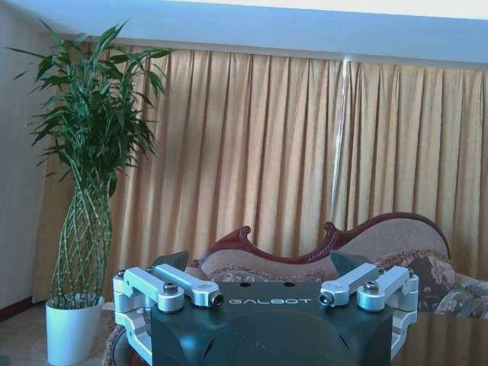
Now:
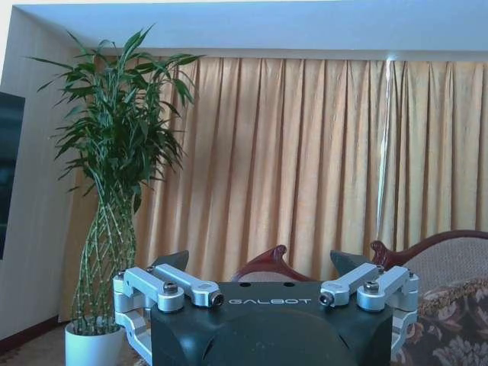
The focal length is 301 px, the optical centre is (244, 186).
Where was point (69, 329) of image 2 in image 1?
[50, 304]
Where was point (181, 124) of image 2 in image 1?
[153, 114]
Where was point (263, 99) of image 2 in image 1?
[231, 92]
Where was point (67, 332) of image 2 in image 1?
[48, 307]
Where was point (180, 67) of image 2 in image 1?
[152, 60]
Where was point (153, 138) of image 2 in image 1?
[128, 127]
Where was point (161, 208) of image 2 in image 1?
[134, 193]
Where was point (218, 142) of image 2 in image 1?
[189, 131]
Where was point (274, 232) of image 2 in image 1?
[240, 215]
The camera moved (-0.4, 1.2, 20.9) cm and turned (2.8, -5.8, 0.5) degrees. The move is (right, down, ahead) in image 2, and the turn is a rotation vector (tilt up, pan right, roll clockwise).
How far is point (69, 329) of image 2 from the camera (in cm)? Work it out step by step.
Same point in image 1: (50, 304)
Lens distortion: small
With the camera's turn undone = (50, 304) rotated by (-2.8, 5.8, -0.5) degrees = (88, 315)
Shift in x = 88 - 69 = 19 px
Pixels from centre = 88 - 244 = -156 px
Depth = (focal length * move right - pixels from centre * move ahead) / shift = (301 * (-0.4) - (-156) * 20.9) / 19 = (-120.4 - (-3260.4)) / 19 = 3140 / 19 = 165.3 cm
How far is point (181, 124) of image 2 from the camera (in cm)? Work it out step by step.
Same point in image 1: (153, 114)
Lens distortion: small
With the camera's turn undone = (153, 114) rotated by (-2.8, 5.8, -0.5) degrees = (186, 132)
Shift in y = 132 - 124 = 8 px, too small to triangulate
Estimated depth ≈ 253.6 cm
